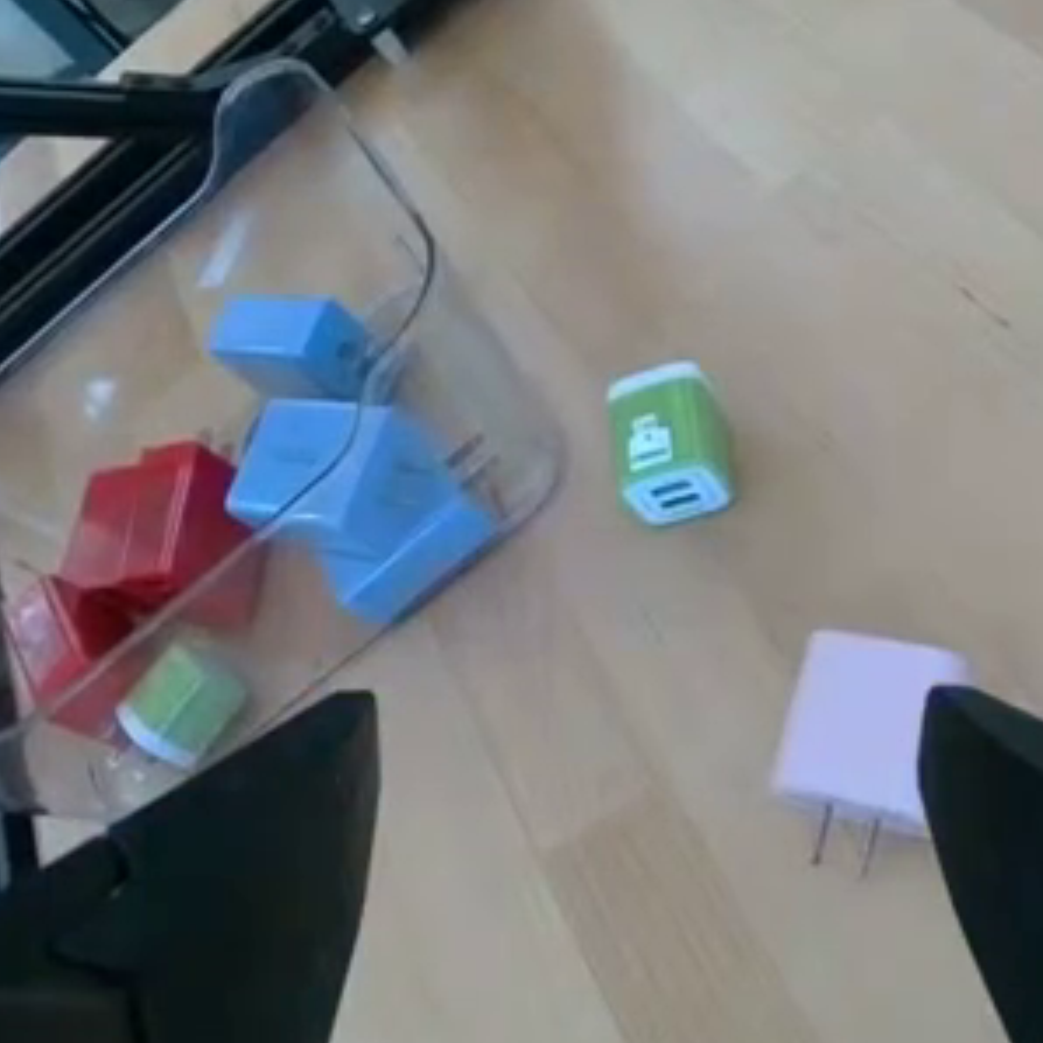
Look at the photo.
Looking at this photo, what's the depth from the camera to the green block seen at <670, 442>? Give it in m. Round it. around 0.35m
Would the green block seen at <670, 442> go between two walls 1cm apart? no
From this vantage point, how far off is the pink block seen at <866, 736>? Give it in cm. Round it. around 29cm
